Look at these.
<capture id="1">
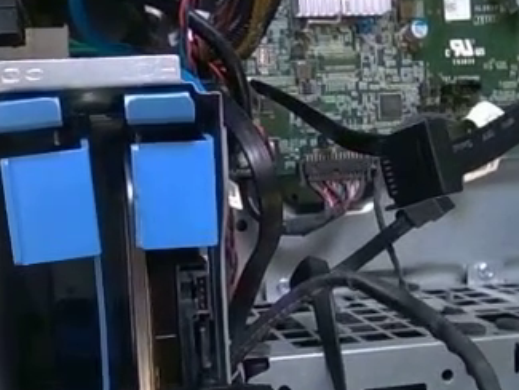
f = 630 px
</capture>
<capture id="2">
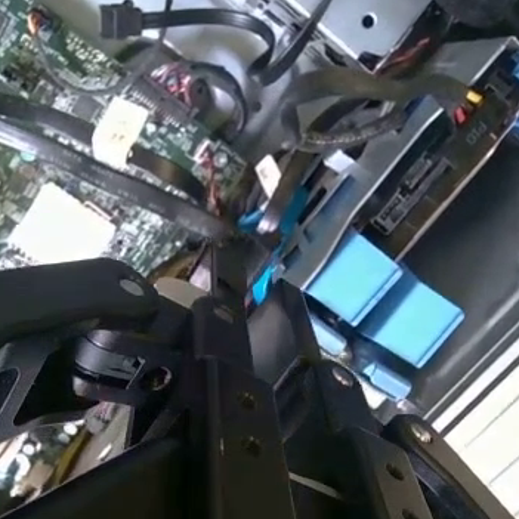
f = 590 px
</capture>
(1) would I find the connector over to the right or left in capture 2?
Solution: left
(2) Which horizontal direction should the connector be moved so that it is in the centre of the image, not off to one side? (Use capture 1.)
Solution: left
